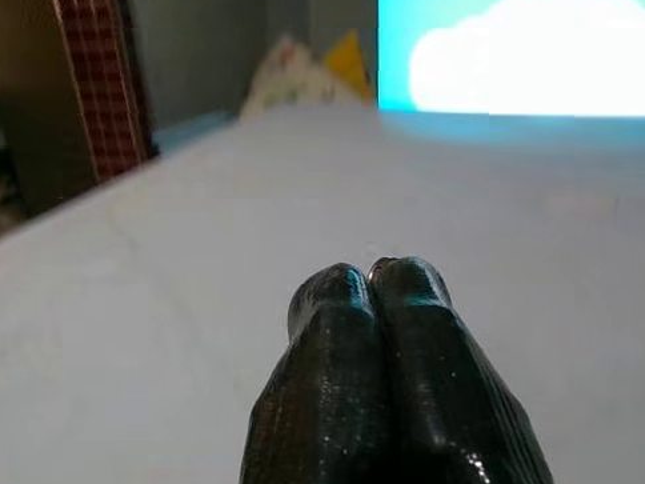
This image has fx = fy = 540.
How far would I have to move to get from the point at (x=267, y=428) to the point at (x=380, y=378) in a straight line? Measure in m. 0.015
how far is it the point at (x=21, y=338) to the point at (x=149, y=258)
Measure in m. 0.094
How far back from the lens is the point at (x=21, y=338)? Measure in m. 0.249
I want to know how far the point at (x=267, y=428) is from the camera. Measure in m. 0.061
